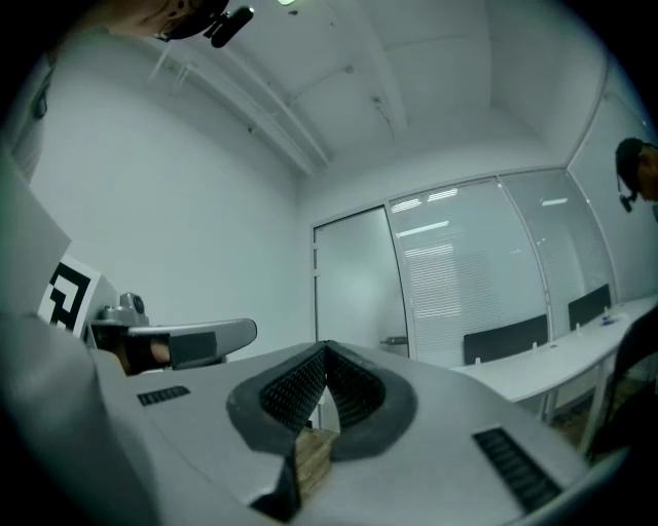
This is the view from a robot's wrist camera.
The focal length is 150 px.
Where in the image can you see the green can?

I'd need a view that shows the green can, and this one doesn't.

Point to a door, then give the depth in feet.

354,288, 4.9 feet

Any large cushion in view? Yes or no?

No.

